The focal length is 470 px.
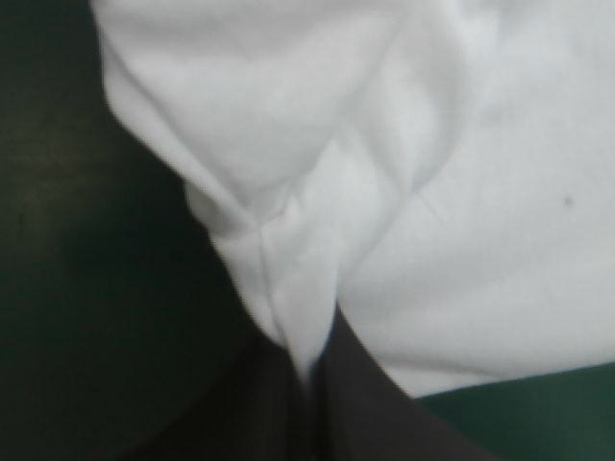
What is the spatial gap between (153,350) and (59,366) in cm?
2.2

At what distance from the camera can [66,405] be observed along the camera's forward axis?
0.392 ft

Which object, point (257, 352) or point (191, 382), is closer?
point (257, 352)

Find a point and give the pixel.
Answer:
(306,348)

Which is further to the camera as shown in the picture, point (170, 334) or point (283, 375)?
point (170, 334)

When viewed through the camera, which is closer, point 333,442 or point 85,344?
point 333,442

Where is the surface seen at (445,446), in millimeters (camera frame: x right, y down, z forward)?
(18, 30, 61)

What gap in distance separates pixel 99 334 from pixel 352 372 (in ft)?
0.212

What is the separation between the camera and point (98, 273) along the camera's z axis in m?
0.108

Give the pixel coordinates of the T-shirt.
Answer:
(480, 192)

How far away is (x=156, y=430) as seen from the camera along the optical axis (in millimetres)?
125

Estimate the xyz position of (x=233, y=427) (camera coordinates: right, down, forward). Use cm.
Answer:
(-1.0, 3.0, 6.6)

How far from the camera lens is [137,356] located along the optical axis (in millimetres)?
116

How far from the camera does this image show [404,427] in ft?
0.216

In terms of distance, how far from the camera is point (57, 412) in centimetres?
12.0

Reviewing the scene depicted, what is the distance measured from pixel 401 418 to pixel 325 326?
0.032m

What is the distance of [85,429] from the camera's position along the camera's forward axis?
0.122m

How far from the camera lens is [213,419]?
0.223 feet

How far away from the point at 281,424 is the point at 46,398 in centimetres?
8.0
